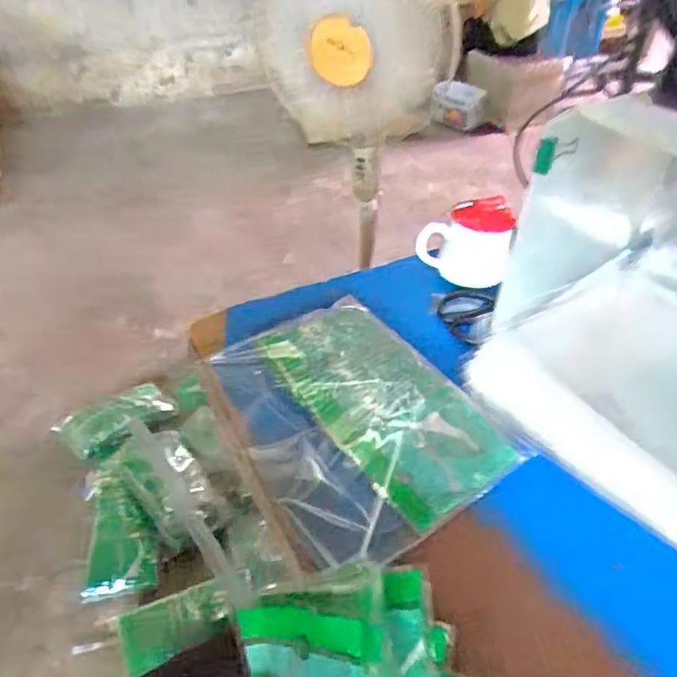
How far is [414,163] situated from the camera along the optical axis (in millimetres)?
2069

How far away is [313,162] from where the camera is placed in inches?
82.96

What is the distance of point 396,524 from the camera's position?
47.5 cm

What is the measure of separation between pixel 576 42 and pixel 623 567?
2.346m

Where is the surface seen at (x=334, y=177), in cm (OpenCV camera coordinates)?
(-1.4, -61.4, 213.7)

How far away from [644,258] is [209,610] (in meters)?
0.964

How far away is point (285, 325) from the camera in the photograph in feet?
2.143

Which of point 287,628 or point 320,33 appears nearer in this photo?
point 287,628

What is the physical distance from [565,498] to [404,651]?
21.7cm

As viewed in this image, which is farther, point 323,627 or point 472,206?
point 472,206

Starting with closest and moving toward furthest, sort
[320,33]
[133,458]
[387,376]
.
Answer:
[387,376], [320,33], [133,458]

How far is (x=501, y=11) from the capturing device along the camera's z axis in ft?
6.127

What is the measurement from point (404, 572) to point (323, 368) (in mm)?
246

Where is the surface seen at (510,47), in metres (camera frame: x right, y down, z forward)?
(0.650, -1.099, 2.112)

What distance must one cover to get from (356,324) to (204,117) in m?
2.352

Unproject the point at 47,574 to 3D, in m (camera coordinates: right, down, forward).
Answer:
(-0.619, 0.503, 1.185)

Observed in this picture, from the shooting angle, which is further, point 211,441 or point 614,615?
point 211,441

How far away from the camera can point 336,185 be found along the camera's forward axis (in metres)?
2.186

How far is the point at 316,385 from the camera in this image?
58.9 centimetres

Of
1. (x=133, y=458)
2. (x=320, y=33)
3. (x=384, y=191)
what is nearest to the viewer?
(x=320, y=33)

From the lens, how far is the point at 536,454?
20.56 inches

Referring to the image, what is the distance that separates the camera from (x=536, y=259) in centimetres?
70.9

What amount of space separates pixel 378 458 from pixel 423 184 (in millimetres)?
1802
